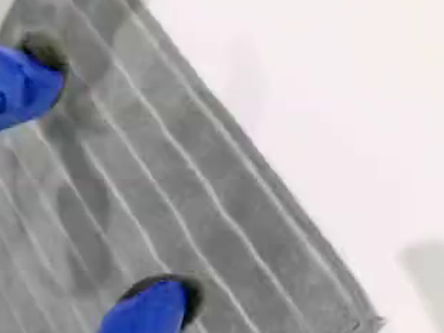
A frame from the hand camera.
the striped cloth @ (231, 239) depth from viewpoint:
0.31 meters
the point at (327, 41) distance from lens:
0.28 meters
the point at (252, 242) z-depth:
0.30 meters
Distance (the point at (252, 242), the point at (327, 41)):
0.10 meters
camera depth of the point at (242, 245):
0.30 meters
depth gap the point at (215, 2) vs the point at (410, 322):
0.08 meters
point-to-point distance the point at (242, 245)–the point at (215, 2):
0.12 meters
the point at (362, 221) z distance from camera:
0.27 meters
